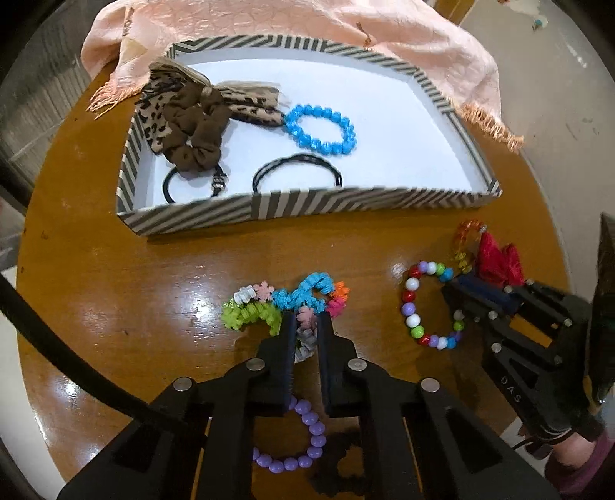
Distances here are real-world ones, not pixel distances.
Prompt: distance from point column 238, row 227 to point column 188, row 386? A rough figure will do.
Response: around 11 centimeters

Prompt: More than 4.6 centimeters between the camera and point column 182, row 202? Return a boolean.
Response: true

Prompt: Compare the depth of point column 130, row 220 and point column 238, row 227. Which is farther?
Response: point column 238, row 227

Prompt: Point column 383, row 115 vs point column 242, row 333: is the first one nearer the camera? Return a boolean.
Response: false

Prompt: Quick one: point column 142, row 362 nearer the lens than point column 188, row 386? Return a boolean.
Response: false

